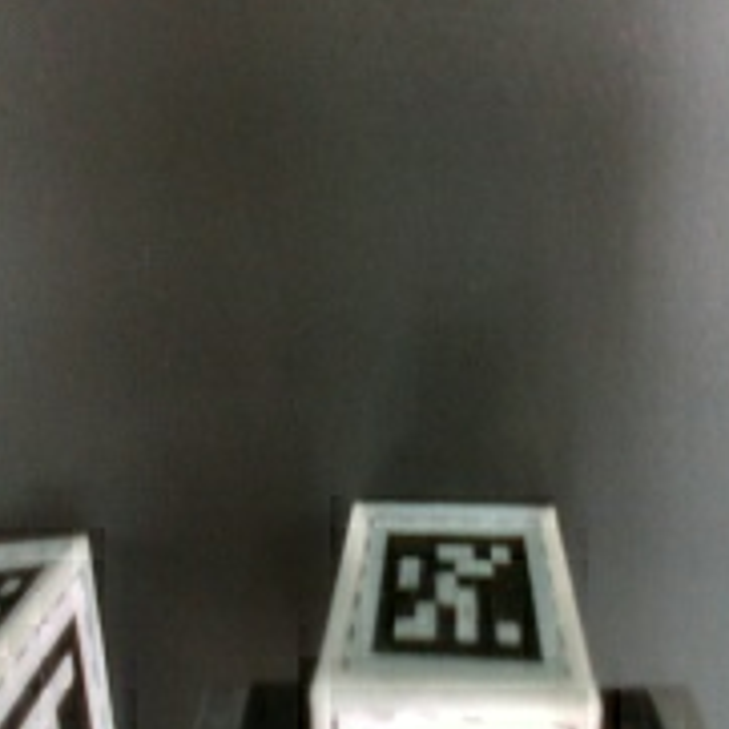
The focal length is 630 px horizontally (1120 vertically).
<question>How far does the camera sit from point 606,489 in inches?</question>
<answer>3.8 inches</answer>
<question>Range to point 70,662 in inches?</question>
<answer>3.9 inches</answer>
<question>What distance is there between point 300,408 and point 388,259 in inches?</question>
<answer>0.7 inches</answer>
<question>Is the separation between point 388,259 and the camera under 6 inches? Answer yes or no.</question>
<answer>yes</answer>
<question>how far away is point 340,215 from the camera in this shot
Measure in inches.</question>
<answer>3.7 inches</answer>
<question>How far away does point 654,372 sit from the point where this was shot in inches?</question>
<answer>3.6 inches</answer>
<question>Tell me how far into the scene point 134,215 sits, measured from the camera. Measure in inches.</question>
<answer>3.8 inches</answer>
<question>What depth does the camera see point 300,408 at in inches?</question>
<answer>3.9 inches</answer>
